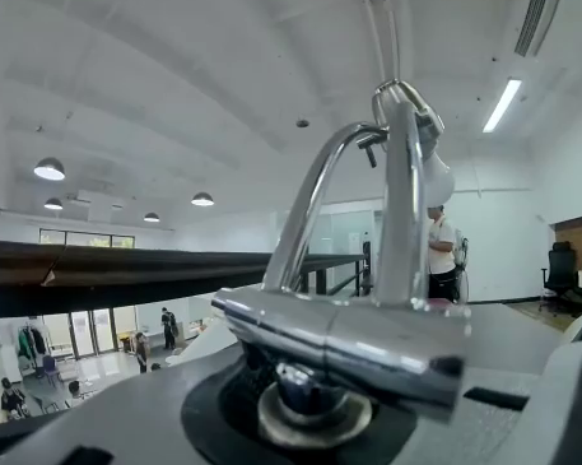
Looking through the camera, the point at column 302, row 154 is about 4.75 metres away.
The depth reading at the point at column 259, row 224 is 5.34 metres.
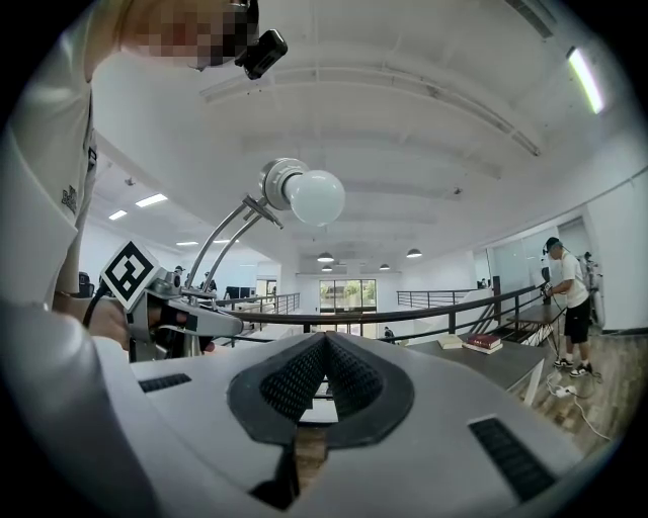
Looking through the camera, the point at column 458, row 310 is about 1.22 metres away.
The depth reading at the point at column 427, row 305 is 5.63 metres.
